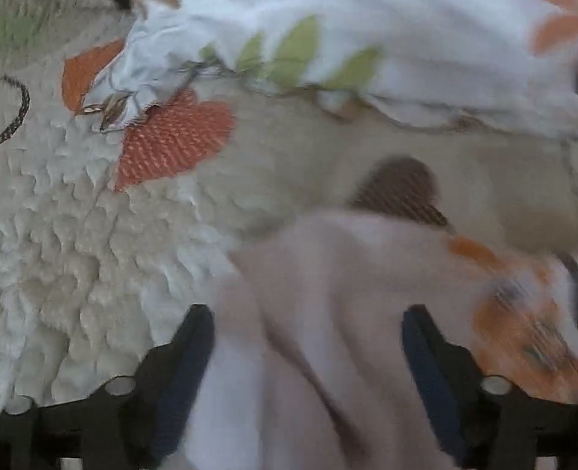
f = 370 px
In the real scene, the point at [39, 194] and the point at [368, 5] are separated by 25.0 cm, point to point.
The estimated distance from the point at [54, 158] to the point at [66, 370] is 15.0 cm.
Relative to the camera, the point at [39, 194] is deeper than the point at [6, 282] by 3.2 cm.
